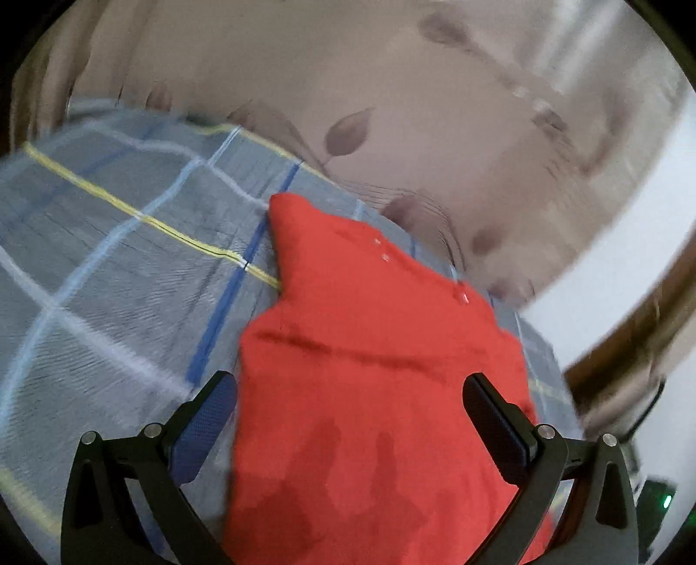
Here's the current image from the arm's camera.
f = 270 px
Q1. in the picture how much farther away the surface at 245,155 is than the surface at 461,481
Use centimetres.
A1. 13.4 centimetres behind.

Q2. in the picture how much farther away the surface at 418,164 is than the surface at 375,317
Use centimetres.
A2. 13.7 centimetres behind.

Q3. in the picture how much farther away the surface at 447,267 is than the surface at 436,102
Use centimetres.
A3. 15.8 centimetres behind.

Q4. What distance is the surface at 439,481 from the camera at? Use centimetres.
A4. The camera is 14.8 centimetres from the surface at 439,481.

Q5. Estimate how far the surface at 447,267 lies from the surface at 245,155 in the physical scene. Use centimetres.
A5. approx 36.3 centimetres

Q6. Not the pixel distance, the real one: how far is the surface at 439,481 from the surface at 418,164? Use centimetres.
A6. Approximately 38.4 centimetres.

